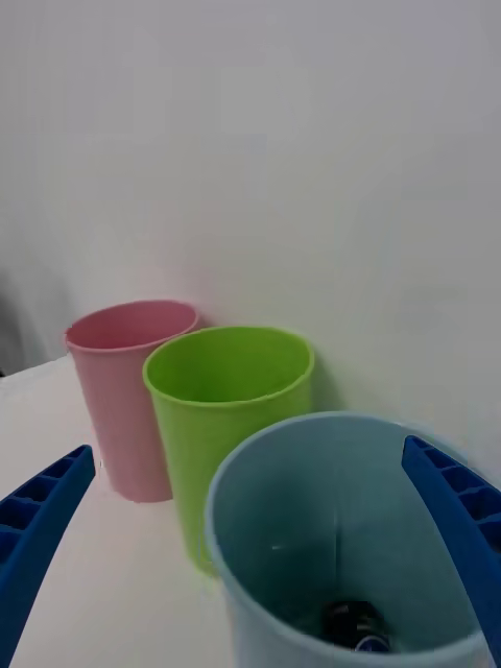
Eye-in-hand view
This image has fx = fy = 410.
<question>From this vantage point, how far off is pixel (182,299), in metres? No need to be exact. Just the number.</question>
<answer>0.59</answer>
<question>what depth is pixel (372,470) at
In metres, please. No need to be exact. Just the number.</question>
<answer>0.30</answer>
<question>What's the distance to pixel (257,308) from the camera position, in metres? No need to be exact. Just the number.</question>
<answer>0.47</answer>
